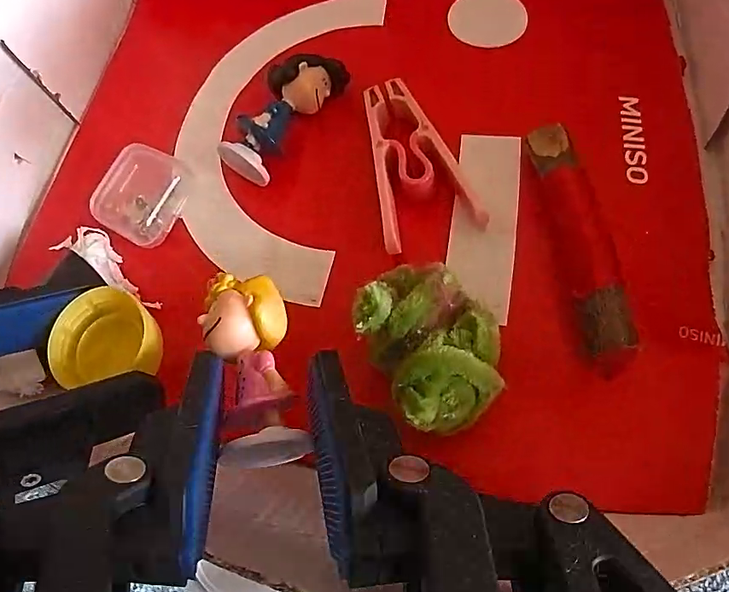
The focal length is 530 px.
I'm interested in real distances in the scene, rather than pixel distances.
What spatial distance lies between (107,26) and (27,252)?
122 mm

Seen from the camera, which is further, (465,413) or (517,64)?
(517,64)

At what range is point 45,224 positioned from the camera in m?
0.189

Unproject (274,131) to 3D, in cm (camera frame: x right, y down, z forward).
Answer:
(-2.8, -5.3, 16.3)

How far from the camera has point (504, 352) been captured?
0.139 meters

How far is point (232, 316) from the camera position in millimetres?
117

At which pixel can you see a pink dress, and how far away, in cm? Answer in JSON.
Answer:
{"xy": [257, 384], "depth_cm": 11.2}

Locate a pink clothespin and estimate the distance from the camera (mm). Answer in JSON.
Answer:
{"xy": [406, 163], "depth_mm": 155}

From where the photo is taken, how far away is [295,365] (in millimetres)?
151

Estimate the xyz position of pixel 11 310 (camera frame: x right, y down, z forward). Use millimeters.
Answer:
(-91, 6, 116)

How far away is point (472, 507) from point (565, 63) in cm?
15.5

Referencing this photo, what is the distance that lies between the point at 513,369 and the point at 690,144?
9.7 centimetres

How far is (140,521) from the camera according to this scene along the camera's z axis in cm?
7.0

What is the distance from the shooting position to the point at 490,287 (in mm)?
147

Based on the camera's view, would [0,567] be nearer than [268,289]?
Yes

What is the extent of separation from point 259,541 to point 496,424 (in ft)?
0.216

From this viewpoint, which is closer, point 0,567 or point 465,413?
point 0,567

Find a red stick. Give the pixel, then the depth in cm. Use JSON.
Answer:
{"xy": [577, 235], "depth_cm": 13.5}

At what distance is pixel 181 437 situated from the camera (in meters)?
0.086

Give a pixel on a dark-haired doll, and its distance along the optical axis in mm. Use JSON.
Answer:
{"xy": [287, 99], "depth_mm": 168}

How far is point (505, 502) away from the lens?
0.082 m

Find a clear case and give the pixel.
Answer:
(142, 194)
